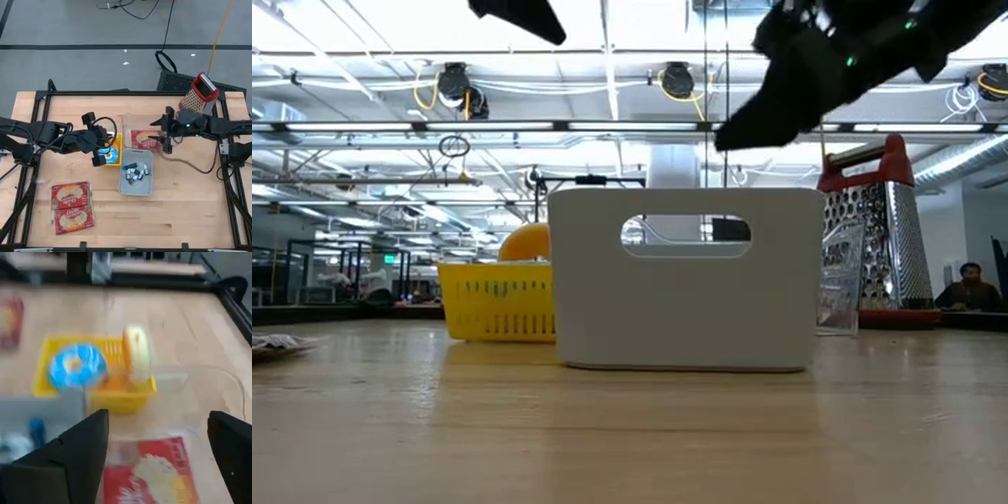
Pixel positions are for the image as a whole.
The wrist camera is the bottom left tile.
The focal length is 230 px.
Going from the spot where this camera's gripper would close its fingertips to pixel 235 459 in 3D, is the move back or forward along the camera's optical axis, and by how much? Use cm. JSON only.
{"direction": "back", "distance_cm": 3.0}

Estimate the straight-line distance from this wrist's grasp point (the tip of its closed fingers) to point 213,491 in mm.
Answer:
209

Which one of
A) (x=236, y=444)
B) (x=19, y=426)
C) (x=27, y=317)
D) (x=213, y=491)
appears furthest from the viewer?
(x=27, y=317)

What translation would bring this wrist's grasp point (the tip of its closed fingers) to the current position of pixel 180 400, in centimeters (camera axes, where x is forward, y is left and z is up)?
(23.8, -6.9, -1.5)

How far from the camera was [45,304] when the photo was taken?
49.5cm

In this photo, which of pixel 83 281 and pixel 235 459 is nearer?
pixel 235 459

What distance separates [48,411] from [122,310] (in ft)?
1.006

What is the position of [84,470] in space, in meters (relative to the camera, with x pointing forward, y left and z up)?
(0.073, 0.013, -0.030)

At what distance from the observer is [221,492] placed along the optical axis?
10.20 inches

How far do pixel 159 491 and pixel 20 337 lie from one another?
0.350 meters

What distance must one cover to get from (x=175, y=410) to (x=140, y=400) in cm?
7.5

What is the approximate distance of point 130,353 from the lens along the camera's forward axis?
0.270 metres

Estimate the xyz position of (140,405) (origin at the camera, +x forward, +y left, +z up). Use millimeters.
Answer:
(302, -19, -37)

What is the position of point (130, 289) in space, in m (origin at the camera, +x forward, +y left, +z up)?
(0.568, -0.012, 0.223)

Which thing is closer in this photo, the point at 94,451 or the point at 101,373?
the point at 94,451

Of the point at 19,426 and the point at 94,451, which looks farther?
the point at 19,426

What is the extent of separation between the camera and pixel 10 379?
0.353 m

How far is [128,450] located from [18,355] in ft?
0.842

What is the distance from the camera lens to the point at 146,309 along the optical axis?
20.31 inches

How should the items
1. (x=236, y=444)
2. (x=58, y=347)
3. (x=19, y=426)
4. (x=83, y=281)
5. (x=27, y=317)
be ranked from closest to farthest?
(x=236, y=444), (x=19, y=426), (x=58, y=347), (x=27, y=317), (x=83, y=281)

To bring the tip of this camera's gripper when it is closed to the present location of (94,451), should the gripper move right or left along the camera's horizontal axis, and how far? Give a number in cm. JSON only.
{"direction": "left", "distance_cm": 2.7}

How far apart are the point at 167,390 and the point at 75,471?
30.4 cm

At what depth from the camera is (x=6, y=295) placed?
503 mm

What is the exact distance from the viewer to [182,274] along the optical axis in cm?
62.0

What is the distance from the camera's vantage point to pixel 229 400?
35.2cm

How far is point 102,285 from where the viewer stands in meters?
0.554

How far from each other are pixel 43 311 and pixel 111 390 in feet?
0.924
